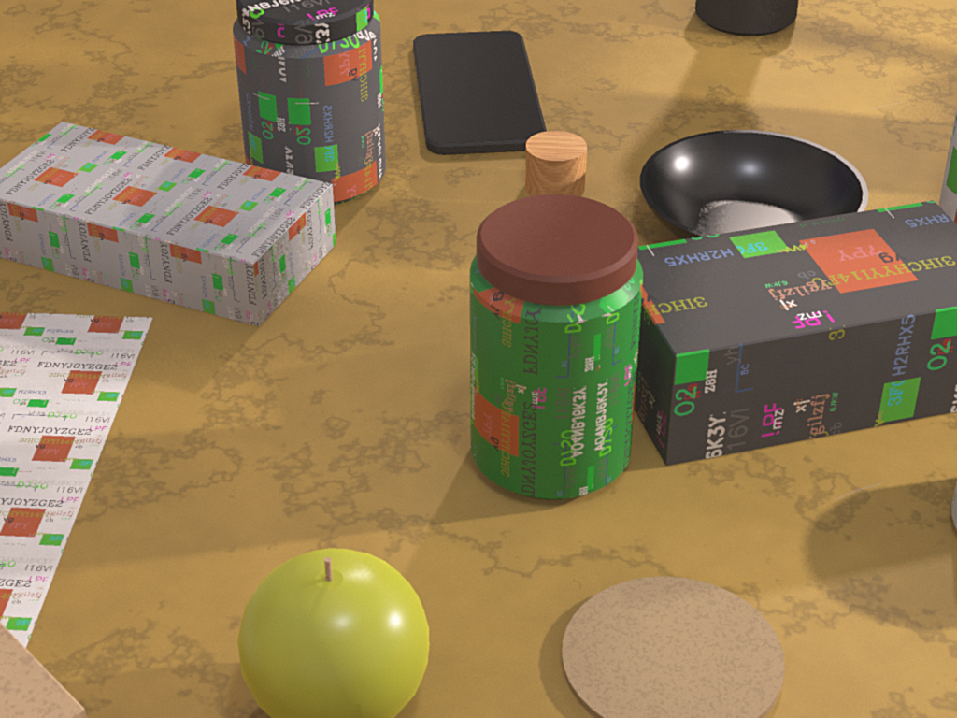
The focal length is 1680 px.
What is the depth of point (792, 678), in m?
0.688
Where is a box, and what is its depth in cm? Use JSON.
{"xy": [164, 222], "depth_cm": 89.5}
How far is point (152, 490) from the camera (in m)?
0.783
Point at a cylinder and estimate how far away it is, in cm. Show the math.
Position in the image: (555, 164)
Edge pixels: (526, 163), (585, 163)
Size in the image = 585 - 526 = 59 px
Real size ~ 3.4 cm
Distance from the camera = focal length * real size / size in the image = 1680 * 3.4 / 59 = 96.8 cm
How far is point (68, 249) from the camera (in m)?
0.914
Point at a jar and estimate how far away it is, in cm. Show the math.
Position in the image: (312, 91)
Edge pixels: (240, 104), (382, 98)
Size in the image = sqrt((382 - 240)**2 + (104 - 98)**2) = 142 px
Real size ~ 8.1 cm
Distance from the camera = focal length * real size / size in the image = 1680 * 8.1 / 142 = 95.8 cm
